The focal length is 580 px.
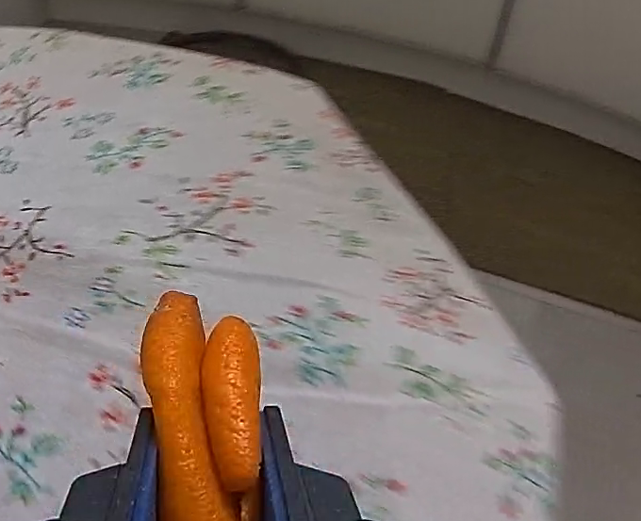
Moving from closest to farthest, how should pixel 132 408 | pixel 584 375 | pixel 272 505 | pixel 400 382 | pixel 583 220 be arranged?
pixel 272 505 → pixel 132 408 → pixel 400 382 → pixel 584 375 → pixel 583 220

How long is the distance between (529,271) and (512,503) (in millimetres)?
514

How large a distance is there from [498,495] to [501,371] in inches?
2.50

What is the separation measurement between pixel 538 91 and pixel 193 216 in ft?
2.55

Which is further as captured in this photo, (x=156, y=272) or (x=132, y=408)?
(x=156, y=272)

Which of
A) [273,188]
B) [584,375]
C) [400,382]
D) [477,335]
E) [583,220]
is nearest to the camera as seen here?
[400,382]

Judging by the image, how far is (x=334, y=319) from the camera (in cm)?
25.3

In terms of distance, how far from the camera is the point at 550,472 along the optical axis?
0.723 feet

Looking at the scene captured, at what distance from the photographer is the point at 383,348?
248 mm

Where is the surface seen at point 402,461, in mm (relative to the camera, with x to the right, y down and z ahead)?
(33, 75, 211)

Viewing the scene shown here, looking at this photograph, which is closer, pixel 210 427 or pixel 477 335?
pixel 210 427

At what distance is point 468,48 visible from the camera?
846mm

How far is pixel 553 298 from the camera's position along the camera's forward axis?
659 millimetres

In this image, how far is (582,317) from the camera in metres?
0.65

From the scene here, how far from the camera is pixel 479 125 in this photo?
2.909ft

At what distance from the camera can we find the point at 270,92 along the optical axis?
1.175ft

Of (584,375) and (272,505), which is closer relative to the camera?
(272,505)

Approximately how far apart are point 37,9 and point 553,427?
1071mm

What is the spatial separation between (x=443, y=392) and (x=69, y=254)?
6.85 inches

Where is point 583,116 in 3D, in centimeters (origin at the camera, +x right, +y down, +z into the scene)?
(44.9, -24.0, 88.8)

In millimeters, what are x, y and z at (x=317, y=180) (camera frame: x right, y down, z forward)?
(-1, -44, 317)

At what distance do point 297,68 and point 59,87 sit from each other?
2.083ft

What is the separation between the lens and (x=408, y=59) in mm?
895
